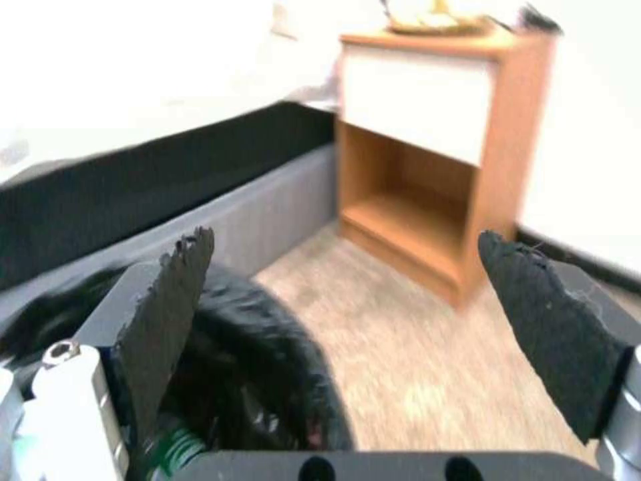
- When you look at this picture and think about how far things are from the camera, which would you say is nearer, pixel (x=28, y=272) or pixel (x=555, y=85)?
A: pixel (x=555, y=85)
B: pixel (x=28, y=272)
- B
- Need depth of pixel (x=584, y=230) from the camera.
A: 135 centimeters
B: 227 centimeters
C: 80 centimeters
- C
- How far apart are pixel (x=584, y=230) and pixel (x=426, y=407) in real space, point to point?
A: 37 centimeters
B: 86 centimeters
C: 56 centimeters
- C
- Would you say pixel (x=426, y=407) sits under 34 centimeters away from the camera?
A: Yes
B: No
- B
- From where the camera is, is pixel (x=328, y=126) the more distant one compared to pixel (x=559, y=135)?
A: Yes
B: No
- A
